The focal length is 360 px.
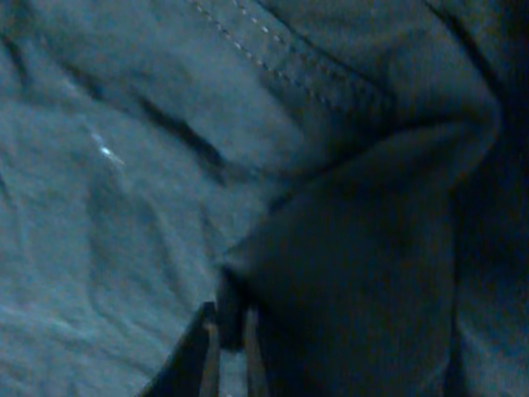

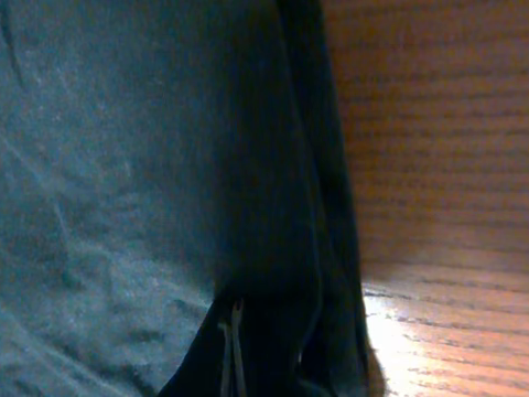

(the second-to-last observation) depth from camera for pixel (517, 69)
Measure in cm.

Looks like 8.6cm.

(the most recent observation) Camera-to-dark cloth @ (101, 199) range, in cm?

That's 9.5cm.

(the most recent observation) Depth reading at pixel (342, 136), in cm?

About 7.7cm.

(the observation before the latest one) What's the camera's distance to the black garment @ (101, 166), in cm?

Somewhere near 10.4cm.

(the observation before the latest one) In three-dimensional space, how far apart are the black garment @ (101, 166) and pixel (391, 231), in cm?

Around 8.3cm, point to point.

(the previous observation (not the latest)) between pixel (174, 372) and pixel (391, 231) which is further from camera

Pixel (391, 231) sits farther back.

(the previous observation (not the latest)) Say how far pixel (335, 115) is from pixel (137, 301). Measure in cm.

That's roughly 8.6cm.

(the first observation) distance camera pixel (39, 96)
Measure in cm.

I'd estimate 9.6cm.

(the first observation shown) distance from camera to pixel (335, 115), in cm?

Roughly 9.1cm.

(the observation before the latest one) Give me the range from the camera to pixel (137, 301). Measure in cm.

The camera is 11.7cm from pixel (137, 301).

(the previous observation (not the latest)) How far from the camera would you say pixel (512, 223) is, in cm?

It's about 9.7cm away.

